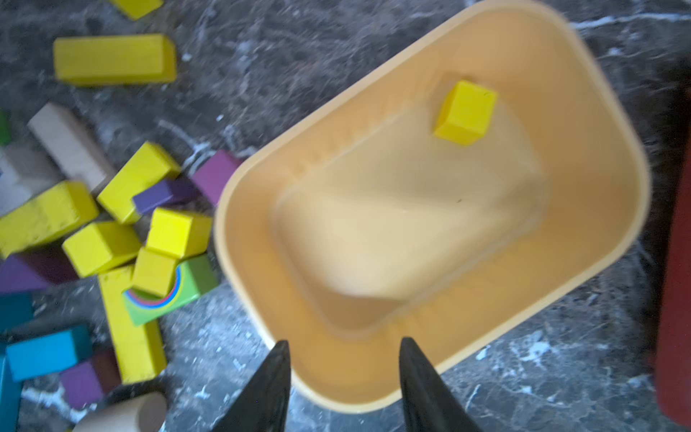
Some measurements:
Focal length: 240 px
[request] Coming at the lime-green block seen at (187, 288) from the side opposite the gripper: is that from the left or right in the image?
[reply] Left.
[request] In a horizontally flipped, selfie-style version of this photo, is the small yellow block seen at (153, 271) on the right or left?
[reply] Right.
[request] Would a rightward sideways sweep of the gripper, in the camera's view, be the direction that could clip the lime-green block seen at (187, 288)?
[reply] No.
